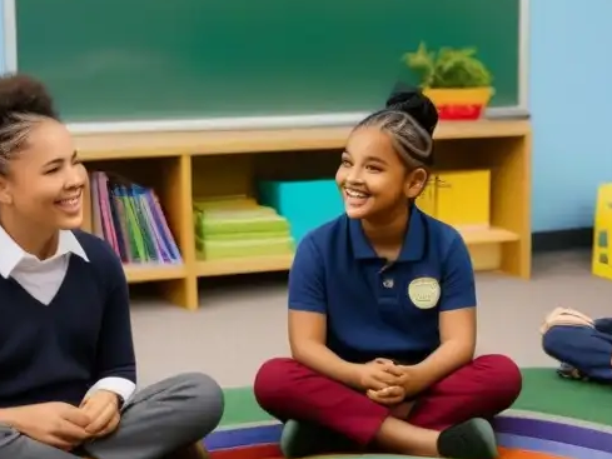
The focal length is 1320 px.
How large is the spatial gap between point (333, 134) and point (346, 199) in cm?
168

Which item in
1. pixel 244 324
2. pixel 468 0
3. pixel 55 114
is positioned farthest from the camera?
pixel 468 0

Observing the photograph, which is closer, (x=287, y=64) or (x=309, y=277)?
(x=309, y=277)

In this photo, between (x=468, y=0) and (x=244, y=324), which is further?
(x=468, y=0)

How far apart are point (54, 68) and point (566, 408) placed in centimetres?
208

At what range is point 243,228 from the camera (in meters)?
4.16

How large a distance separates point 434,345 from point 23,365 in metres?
0.83

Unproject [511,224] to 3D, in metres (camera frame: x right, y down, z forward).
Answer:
(0.71, -0.02, 4.56)

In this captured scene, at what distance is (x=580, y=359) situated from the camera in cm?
307

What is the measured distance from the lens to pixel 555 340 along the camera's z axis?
123 inches

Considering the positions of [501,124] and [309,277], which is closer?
[309,277]

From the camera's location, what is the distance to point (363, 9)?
4533 mm

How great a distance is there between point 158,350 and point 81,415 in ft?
4.01

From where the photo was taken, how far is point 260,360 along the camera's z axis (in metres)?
3.41

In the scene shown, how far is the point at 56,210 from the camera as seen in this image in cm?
234

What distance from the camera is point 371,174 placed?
2.58 meters

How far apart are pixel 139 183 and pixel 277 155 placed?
50 cm

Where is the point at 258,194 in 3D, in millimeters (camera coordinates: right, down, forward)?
(-159, -117, 4475)

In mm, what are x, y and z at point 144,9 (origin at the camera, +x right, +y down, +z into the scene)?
(-508, -696, 4255)

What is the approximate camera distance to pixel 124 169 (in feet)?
14.0

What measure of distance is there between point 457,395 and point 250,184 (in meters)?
2.04

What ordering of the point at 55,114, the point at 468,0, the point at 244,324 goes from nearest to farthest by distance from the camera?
the point at 55,114 < the point at 244,324 < the point at 468,0

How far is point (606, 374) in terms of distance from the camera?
9.94ft
